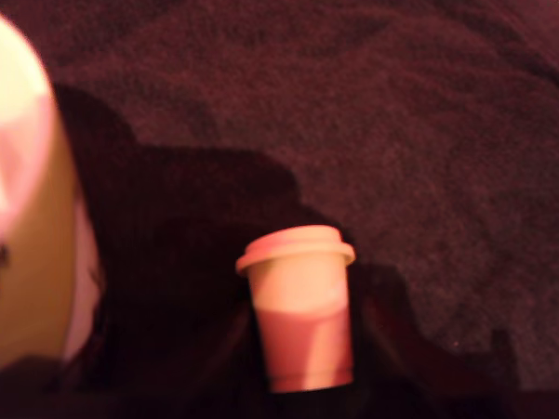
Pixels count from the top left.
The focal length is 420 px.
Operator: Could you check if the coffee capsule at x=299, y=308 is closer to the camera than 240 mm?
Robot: Yes
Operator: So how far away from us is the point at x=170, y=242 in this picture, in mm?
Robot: 142 mm
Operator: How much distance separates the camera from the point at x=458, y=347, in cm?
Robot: 13.8 cm
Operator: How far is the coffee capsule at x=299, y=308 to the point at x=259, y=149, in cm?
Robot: 7.9 cm
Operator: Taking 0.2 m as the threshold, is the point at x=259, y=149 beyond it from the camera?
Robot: No
